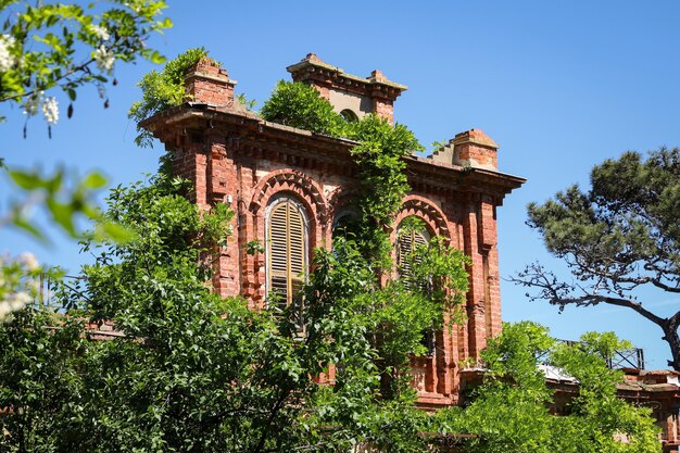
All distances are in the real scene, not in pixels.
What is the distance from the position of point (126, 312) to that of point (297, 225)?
25.6 ft

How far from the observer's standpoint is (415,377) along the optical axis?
79.5 ft

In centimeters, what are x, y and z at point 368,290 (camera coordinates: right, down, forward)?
(57, 128, 2286)

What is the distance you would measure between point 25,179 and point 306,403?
40.3 ft

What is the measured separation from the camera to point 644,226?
38.2m

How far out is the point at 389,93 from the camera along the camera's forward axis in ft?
84.6

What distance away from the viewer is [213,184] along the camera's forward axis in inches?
835

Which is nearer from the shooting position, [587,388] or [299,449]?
[299,449]

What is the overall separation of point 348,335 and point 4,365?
472 centimetres

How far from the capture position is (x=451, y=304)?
81.4 feet

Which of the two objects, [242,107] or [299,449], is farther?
[242,107]

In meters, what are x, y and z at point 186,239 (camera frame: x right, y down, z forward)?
(-2.78, 0.24, 20.72)

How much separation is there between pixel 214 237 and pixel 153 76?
3.82 m

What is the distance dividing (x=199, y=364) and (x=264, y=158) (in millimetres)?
7799

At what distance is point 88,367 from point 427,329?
33.4 ft

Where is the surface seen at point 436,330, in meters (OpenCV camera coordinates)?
(2.09, 2.27, 24.91)

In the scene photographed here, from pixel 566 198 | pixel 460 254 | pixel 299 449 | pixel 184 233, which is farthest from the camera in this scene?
pixel 566 198

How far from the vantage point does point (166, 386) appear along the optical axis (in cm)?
1484

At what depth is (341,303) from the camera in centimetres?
1543

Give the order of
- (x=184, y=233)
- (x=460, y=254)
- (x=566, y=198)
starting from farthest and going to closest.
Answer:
1. (x=566, y=198)
2. (x=460, y=254)
3. (x=184, y=233)

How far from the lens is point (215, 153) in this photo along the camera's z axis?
21.4m

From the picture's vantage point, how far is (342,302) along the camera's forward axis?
1545cm
